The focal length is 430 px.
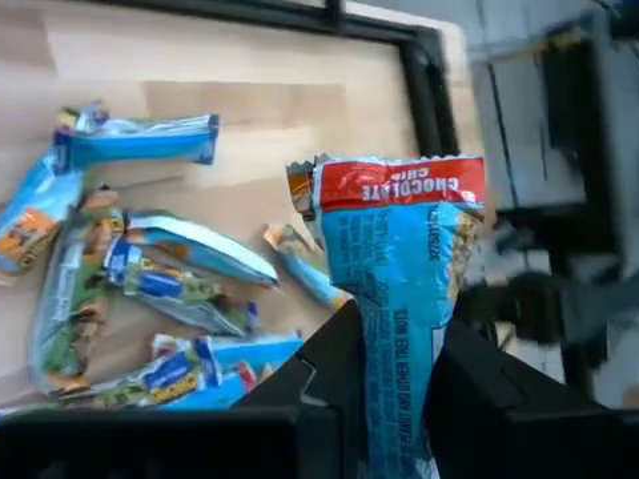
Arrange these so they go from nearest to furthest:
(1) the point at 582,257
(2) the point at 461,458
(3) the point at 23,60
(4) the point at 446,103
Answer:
(2) the point at 461,458 → (3) the point at 23,60 → (4) the point at 446,103 → (1) the point at 582,257

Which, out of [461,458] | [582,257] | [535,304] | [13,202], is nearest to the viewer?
[461,458]

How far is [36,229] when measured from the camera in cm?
25.8

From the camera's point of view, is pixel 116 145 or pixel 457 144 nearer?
pixel 116 145

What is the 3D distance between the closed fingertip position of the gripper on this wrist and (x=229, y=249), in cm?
24.3

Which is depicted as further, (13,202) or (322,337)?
(13,202)

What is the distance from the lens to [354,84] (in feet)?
1.600

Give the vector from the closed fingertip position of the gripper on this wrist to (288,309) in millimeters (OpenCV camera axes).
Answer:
(-46, 45, 298)

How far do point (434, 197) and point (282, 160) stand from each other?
346 millimetres

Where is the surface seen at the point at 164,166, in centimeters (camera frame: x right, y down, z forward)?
(-11.8, -5.6, 33.9)

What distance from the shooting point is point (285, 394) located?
0.062 meters

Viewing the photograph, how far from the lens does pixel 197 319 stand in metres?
0.339

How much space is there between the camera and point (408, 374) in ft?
0.261

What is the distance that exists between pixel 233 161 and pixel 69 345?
0.612ft

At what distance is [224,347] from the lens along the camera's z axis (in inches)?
13.24

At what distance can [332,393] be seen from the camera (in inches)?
2.45

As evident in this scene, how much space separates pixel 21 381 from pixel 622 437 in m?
0.321

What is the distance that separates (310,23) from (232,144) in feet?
0.528

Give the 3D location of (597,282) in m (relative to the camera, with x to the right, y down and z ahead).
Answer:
(0.330, 0.051, 0.488)

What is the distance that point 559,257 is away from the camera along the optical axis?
0.830 meters

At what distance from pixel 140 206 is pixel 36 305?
92 mm

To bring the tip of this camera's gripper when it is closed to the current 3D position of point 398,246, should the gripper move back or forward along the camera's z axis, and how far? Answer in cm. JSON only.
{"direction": "back", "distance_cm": 3.1}

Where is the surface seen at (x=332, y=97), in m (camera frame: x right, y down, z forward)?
(0.014, -0.152, 0.462)

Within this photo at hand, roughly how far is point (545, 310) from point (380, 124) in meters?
0.292

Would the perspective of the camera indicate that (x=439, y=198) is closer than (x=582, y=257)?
Yes

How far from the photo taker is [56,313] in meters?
0.273

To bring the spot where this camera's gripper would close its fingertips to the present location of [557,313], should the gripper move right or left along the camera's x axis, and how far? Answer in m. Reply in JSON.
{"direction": "right", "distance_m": 0.255}
